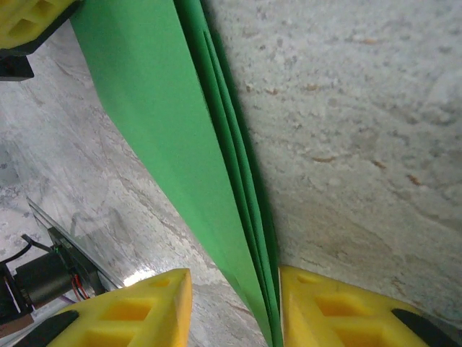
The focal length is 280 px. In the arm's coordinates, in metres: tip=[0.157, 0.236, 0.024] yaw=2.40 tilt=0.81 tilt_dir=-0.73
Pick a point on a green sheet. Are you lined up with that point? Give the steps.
Green sheet: at (167, 93)
Where the gripper would land if lowered straight down: (249, 269)
Error right in the picture ≈ -0.037 m
Error up in the picture ≈ 0.055 m
Picture right, in the arm's axes = (cos(yaw), sin(yaw)) = (cos(2.40), sin(2.40)) = (-0.737, 0.675)
Picture up, in the arm's axes = (-sin(yaw), cos(yaw)) = (-0.675, -0.737)
Move = error right × picture right + error up × picture up = -0.037 × (-0.737, 0.675) + 0.055 × (-0.675, -0.737) = (-0.010, -0.066) m
Target = tip + move = (0.157, 0.236) + (-0.010, -0.066) = (0.147, 0.170) m
Distance to move = √((-0.010)² + (-0.066)²) = 0.067 m
Lined up (within 0.02 m)? 0.067 ≥ 0.02, so no
